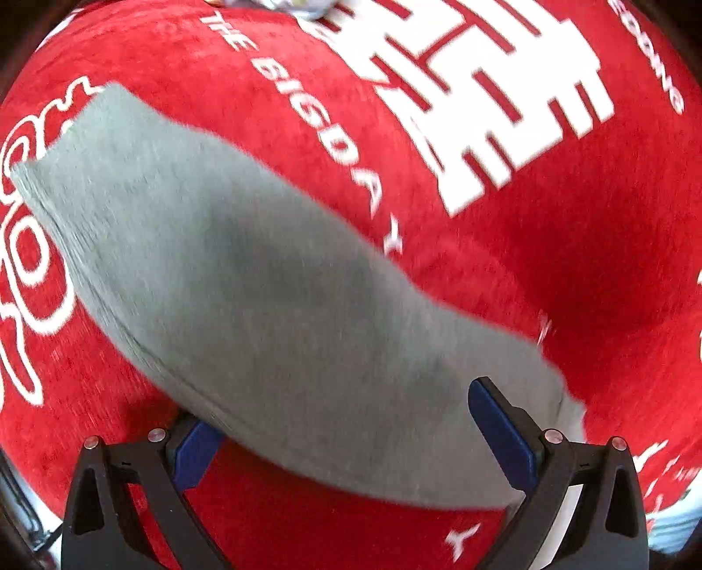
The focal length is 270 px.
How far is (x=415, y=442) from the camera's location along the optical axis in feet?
0.392

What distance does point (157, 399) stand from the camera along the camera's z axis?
70 mm

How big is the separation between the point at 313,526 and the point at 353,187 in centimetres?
17.1

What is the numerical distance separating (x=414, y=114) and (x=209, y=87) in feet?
0.697

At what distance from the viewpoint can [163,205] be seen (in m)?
0.081

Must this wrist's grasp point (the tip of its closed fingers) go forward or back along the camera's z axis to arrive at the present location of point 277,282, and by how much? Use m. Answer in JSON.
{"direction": "back", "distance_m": 0.025}

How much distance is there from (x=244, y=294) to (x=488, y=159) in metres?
0.301

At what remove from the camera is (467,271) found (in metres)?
0.215

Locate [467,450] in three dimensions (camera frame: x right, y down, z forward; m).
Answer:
(0.067, 0.088, 0.130)

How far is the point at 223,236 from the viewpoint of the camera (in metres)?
0.094

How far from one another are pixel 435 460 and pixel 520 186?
293 mm

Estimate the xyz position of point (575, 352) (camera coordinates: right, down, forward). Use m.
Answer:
(0.293, 0.070, 0.261)

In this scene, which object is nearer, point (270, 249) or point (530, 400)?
point (270, 249)

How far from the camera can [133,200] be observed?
74mm

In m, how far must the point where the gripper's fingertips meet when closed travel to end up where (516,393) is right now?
0.144

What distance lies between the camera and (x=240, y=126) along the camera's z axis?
10.6 cm

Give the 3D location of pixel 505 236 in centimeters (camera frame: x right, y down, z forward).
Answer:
(17.2, -7.0, 26.4)

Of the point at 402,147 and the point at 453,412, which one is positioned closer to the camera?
the point at 453,412

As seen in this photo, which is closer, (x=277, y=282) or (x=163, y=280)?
(x=163, y=280)

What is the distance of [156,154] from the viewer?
0.081 m

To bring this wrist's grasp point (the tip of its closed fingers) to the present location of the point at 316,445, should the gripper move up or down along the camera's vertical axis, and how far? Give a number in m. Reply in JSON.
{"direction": "down", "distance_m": 0.023}

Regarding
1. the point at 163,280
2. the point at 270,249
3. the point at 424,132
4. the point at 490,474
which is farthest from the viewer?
the point at 424,132

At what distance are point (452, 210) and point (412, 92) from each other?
0.535ft

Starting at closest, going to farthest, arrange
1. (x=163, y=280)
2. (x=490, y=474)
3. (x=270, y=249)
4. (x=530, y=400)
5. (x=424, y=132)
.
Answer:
(x=163, y=280)
(x=270, y=249)
(x=490, y=474)
(x=530, y=400)
(x=424, y=132)

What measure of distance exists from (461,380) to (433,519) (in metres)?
0.086

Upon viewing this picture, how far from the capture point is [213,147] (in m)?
0.096

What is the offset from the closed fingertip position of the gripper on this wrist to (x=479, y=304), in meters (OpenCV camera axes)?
(0.103, -0.030, 0.072)
